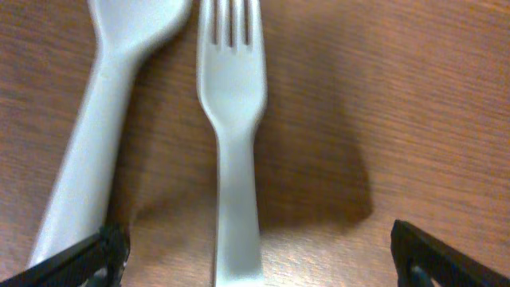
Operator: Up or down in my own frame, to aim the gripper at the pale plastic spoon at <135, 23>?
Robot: Up
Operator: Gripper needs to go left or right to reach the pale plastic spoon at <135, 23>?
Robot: Left
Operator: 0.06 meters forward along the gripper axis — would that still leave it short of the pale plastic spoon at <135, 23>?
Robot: No
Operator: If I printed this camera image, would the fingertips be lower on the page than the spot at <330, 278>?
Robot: No
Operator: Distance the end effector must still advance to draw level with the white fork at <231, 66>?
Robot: Approx. 30 millimeters
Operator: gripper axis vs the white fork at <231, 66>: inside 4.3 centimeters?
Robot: No
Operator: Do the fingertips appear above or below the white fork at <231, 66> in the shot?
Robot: Below
